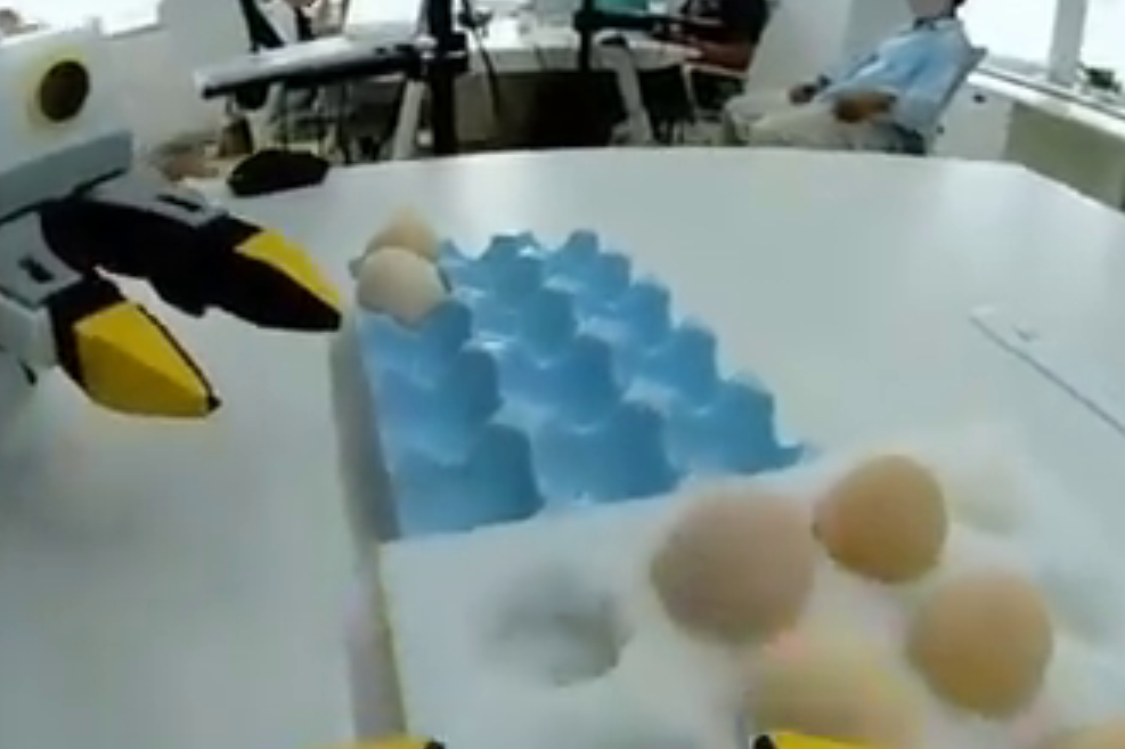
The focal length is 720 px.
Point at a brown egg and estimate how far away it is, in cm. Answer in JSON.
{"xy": [883, 518], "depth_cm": 19.1}
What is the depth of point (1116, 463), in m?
0.299
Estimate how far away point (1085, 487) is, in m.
0.282
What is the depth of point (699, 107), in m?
2.383
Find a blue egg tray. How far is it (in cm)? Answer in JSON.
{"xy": [634, 395], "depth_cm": 26.5}
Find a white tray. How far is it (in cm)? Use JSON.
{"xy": [589, 723], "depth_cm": 15.3}
